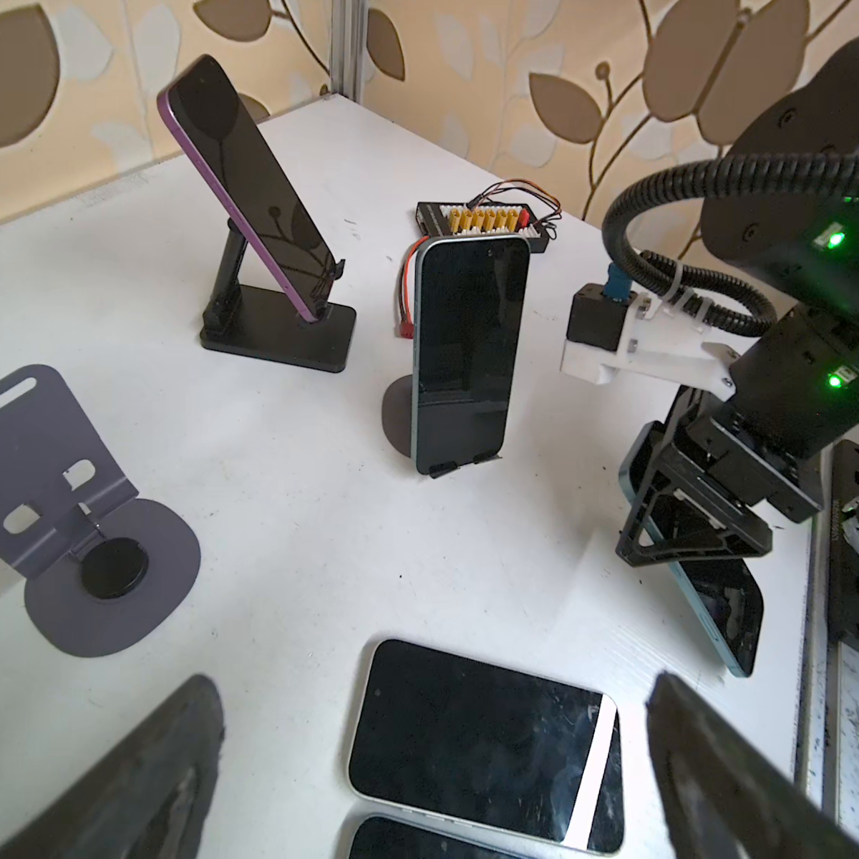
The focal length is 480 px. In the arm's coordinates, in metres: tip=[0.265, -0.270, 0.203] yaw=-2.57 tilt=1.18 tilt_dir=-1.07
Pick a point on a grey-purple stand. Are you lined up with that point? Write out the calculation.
Grey-purple stand: at (49, 491)
Where the gripper would land if lowered vertically: (371, 801)
Offset right in the picture ≈ -0.163 m
Offset up in the picture ≈ 0.105 m
Picture right, in the arm's axes = (cos(yaw), sin(yaw)) = (cos(-2.57), sin(-2.57)) = (-0.841, -0.541)
Picture up, in the arm's axes = (-sin(yaw), cos(yaw)) = (0.541, -0.841)
Move = offset right × picture right + offset up × picture up = -0.163 × (-0.841, -0.541) + 0.105 × (0.541, -0.841) = (0.194, 0.000) m
New position = tip + move = (0.265, -0.270) + (0.194, 0.000) = (0.459, -0.270) m
Distance to move = √(0.194² + 0.000²) = 0.194 m
Lined up (within 0.02 m)? 0.194 ≥ 0.02, so no
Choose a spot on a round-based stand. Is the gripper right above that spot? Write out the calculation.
Round-based stand: at (396, 416)
Where the gripper would land if lowered vertically: (371, 801)
Offset right in the picture ≈ 0.002 m
Offset up in the picture ≈ 0.229 m
Picture right, in the arm's axes = (cos(yaw), sin(yaw)) = (cos(-2.57), sin(-2.57)) = (-0.841, -0.541)
Picture up, in the arm's axes = (-sin(yaw), cos(yaw)) = (0.541, -0.841)
Move = offset right × picture right + offset up × picture up = 0.002 × (-0.841, -0.541) + 0.229 × (0.541, -0.841) = (0.122, -0.194) m
New position = tip + move = (0.265, -0.270) + (0.122, -0.194) = (0.387, -0.464) m
Distance to move = √(0.122² + (-0.194)²) = 0.229 m
Lined up (within 0.02 m)? 0.229 ≥ 0.02, so no
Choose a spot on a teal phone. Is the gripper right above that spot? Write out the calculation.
Teal phone: at (466, 349)
Where the gripper would land if lowered vertically: (371, 801)
Offset right in the picture ≈ 0.036 m
Offset up in the picture ≈ 0.203 m
Picture right, in the arm's axes = (cos(yaw), sin(yaw)) = (cos(-2.57), sin(-2.57)) = (-0.841, -0.541)
Picture up, in the arm's axes = (-sin(yaw), cos(yaw)) = (0.541, -0.841)
Move = offset right × picture right + offset up × picture up = 0.036 × (-0.841, -0.541) + 0.203 × (0.541, -0.841) = (0.080, -0.190) m
New position = tip + move = (0.265, -0.270) + (0.080, -0.190) = (0.345, -0.460) m
Distance to move = √(0.080² + (-0.190)²) = 0.206 m
Lined up (within 0.02 m)? 0.206 ≥ 0.02, so no
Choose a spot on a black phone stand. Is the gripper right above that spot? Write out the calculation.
Black phone stand: at (273, 338)
Where the gripper would land if lowered vertically: (371, 801)
Offset right in the picture ≈ -0.102 m
Offset up in the picture ≈ 0.285 m
Picture right, in the arm's axes = (cos(yaw), sin(yaw)) = (cos(-2.57), sin(-2.57)) = (-0.841, -0.541)
Picture up, in the arm's axes = (-sin(yaw), cos(yaw)) = (0.541, -0.841)
Move = offset right × picture right + offset up × picture up = -0.102 × (-0.841, -0.541) + 0.285 × (0.541, -0.841) = (0.240, -0.185) m
New position = tip + move = (0.265, -0.270) + (0.240, -0.185) = (0.505, -0.455) m
Distance to move = √(0.240² + (-0.185)²) = 0.303 m
Lined up (within 0.02 m)? 0.303 ≥ 0.02, so no
